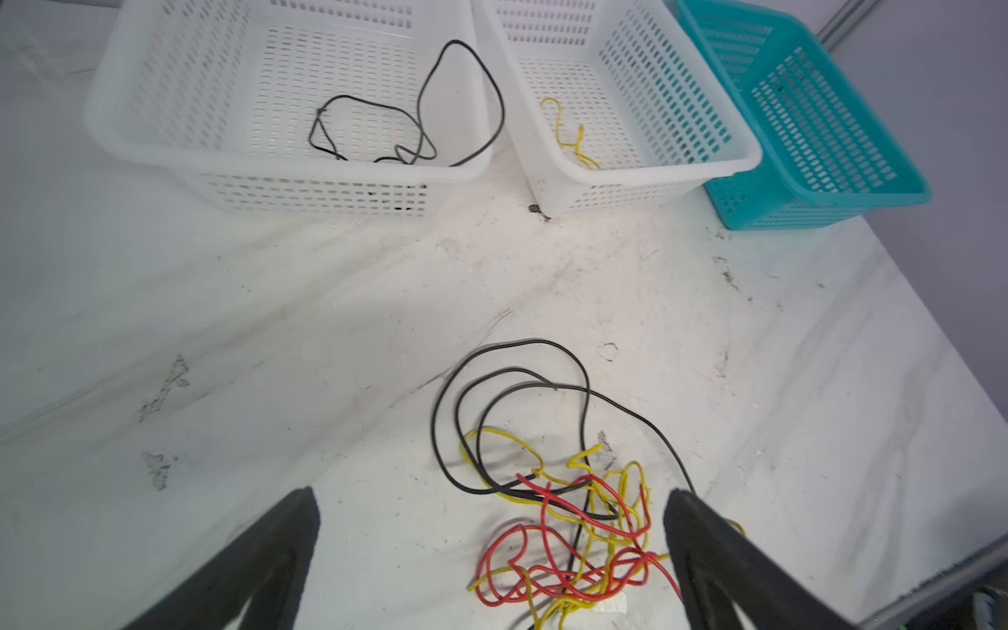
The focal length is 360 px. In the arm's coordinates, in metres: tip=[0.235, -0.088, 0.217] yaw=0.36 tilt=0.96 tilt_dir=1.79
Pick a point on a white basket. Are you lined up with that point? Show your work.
White basket: pixel (218, 75)
Spot straight below the gripper: (435, 512)
Gap right in the image ~ -0.235 m
Gap up in the image ~ 0.348 m
Image right, in the arm's axes = (cos(yaw), sin(yaw)) = (cos(0.36), sin(0.36)) = (0.936, 0.352)
Image up, in the arm's axes = (-sin(yaw), cos(yaw)) = (-0.352, 0.936)
Move = gap right * image right + gap up * image up = -0.235 * (0.936, 0.352) + 0.348 * (-0.352, 0.936) = (-0.342, 0.243) m
New position = tip + move = (0.235, -0.088) + (-0.342, 0.243) = (-0.107, 0.155) m
Distance to move = sqrt((-0.342)**2 + 0.243**2) = 0.420 m
Lined up (within 0.02 m)? 0.420 >= 0.02, so no
